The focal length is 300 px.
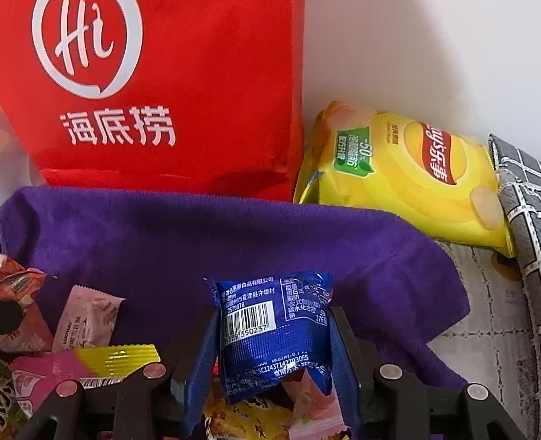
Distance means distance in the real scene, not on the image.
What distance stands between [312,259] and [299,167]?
0.066 metres

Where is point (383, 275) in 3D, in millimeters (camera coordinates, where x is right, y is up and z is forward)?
(63, -30, 158)

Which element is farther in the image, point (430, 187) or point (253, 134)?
point (430, 187)

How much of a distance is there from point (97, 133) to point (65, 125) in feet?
0.098

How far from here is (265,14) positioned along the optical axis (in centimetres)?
10.4

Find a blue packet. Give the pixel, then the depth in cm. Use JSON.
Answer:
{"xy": [274, 335], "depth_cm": 9.9}

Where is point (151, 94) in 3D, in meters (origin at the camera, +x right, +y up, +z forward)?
(-0.063, 0.067, 0.142)

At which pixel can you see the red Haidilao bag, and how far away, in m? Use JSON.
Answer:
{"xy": [150, 51], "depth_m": 0.122}

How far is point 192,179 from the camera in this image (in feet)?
0.612

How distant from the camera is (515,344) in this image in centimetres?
15.2

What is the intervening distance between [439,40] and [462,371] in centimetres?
25.9

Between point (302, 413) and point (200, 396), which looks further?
point (302, 413)

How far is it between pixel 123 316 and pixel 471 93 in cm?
35.0

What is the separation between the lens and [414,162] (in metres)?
0.202

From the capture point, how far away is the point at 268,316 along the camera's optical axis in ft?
0.343

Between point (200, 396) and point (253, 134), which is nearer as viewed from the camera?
point (200, 396)

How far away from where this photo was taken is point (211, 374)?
90 millimetres

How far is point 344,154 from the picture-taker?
199mm

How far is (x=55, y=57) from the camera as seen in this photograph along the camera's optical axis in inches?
4.90
